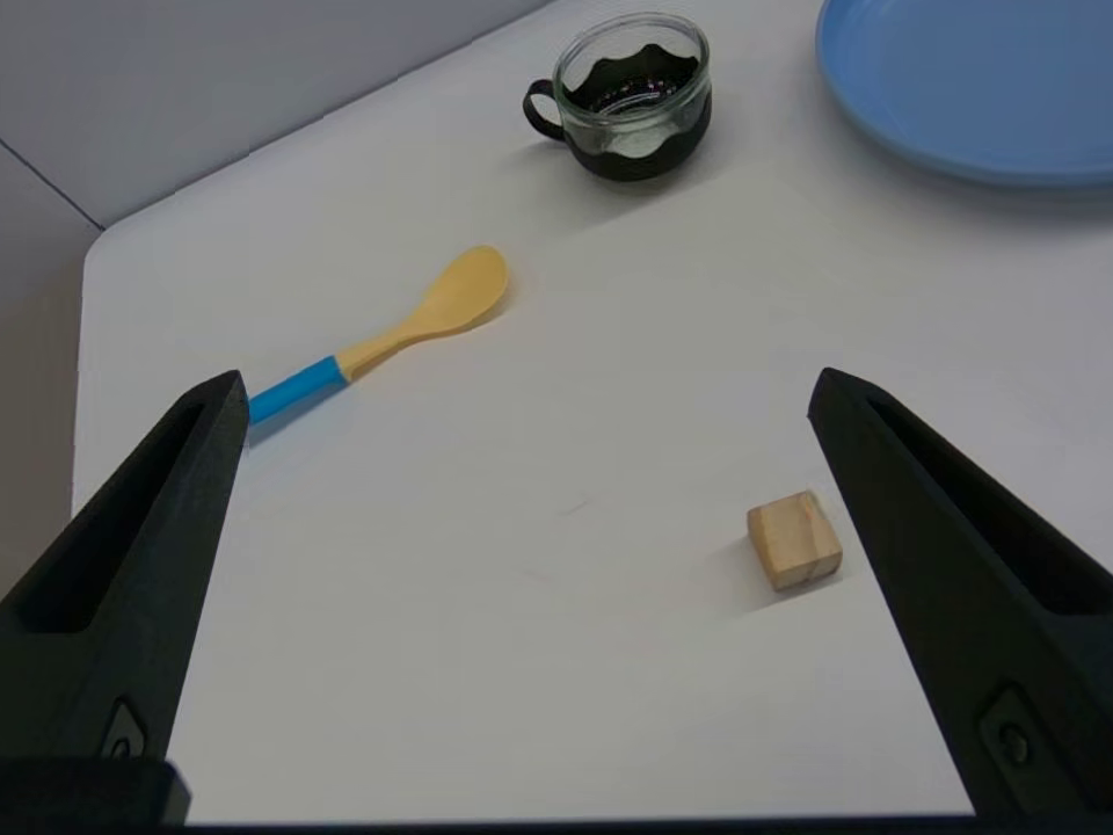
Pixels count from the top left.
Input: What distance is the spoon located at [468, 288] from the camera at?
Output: 38.9 centimeters.
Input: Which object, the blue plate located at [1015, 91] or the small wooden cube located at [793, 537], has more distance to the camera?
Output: The blue plate.
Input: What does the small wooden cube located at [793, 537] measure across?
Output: 2.6 centimeters.
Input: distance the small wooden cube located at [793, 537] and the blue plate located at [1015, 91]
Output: 24.5 centimeters.
